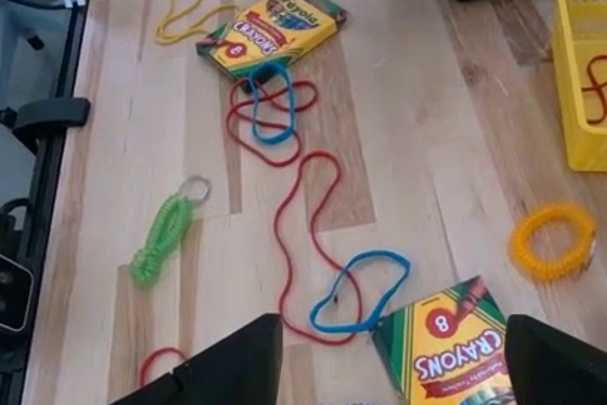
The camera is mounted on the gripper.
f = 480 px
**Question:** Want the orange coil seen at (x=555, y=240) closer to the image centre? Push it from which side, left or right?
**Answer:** right

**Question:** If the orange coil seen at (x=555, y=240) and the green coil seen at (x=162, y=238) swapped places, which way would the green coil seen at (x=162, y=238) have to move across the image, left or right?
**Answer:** right

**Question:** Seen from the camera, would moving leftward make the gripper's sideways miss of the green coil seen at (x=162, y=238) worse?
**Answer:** no

